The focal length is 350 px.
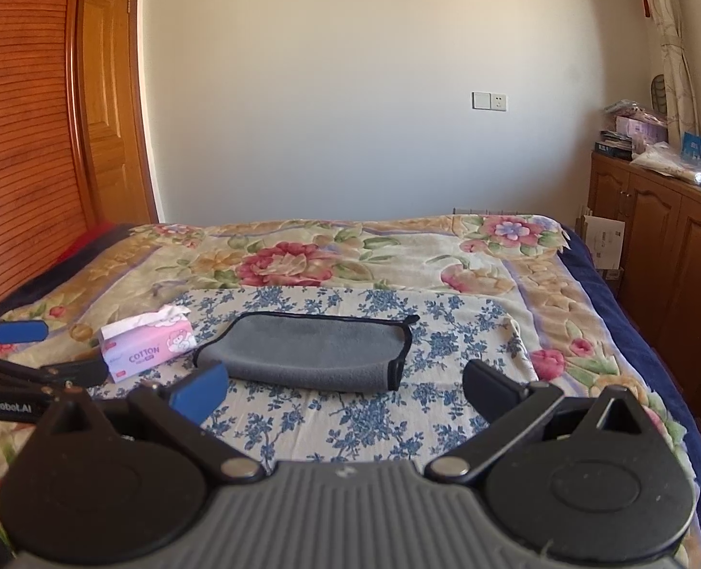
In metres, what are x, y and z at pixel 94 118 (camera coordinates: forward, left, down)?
(1.371, 1.357, -0.877)

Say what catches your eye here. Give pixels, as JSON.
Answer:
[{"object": "wardrobe", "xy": [22, 156]}]

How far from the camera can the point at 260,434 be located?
0.387 meters

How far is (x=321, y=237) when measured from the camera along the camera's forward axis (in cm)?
104.0

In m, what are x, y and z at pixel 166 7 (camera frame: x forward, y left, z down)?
(1.439, 1.105, -1.664)

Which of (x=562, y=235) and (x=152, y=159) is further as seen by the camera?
(x=152, y=159)

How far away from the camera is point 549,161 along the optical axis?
61.43 inches

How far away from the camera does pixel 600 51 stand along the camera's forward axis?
3.983ft

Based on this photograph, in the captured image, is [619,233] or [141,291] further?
[619,233]

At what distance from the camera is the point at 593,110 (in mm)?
1377

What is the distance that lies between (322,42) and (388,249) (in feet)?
4.199

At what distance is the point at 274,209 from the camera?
1.942 metres

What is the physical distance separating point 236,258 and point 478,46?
4.948ft

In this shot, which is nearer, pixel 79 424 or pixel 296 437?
pixel 79 424

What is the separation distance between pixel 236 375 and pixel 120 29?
2193mm

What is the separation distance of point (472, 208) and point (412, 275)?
1.138 m

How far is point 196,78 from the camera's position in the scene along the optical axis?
1.648m

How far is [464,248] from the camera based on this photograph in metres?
0.922
